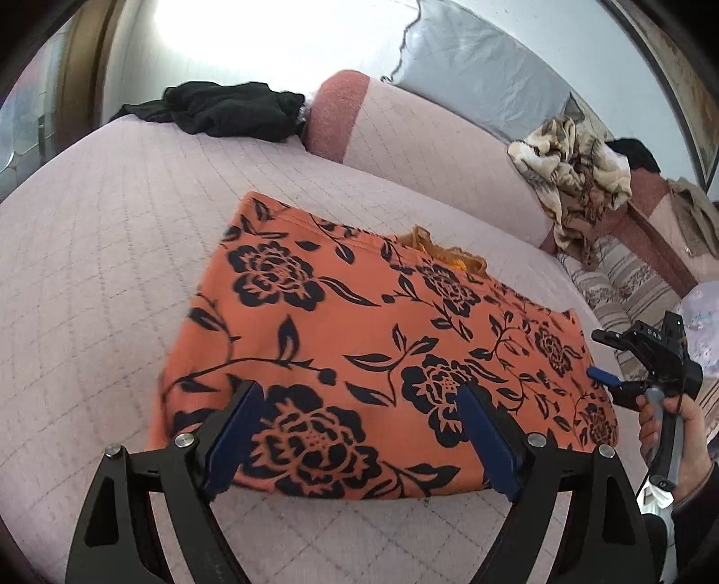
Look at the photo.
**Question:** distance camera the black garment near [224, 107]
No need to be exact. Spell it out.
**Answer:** Thirty-six centimetres.

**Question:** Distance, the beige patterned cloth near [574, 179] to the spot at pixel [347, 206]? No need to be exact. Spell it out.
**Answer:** Seventy-seven centimetres.

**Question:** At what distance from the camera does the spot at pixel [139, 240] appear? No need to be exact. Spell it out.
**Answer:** Twenty centimetres.

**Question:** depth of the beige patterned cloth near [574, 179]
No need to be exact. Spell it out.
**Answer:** Fifty-nine centimetres.

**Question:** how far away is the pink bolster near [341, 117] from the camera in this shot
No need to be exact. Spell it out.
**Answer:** Forty-nine centimetres.

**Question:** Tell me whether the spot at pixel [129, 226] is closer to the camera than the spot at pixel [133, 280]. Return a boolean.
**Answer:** False

